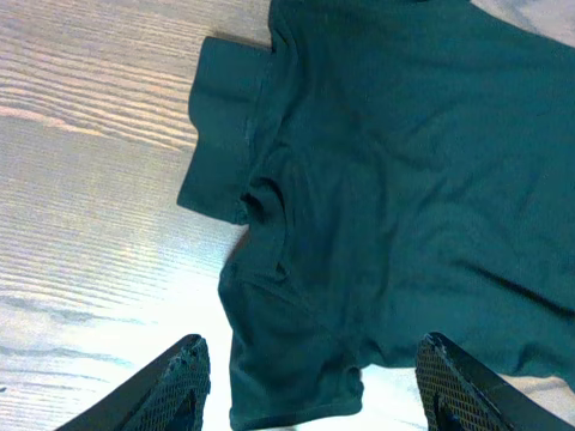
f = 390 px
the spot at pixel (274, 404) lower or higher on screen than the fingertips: Lower
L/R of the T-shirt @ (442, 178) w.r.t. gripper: Right
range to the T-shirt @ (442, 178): 17.7 inches
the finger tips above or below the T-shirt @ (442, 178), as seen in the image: Below
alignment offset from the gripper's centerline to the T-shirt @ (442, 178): Right 5.9 inches, down 3.5 inches
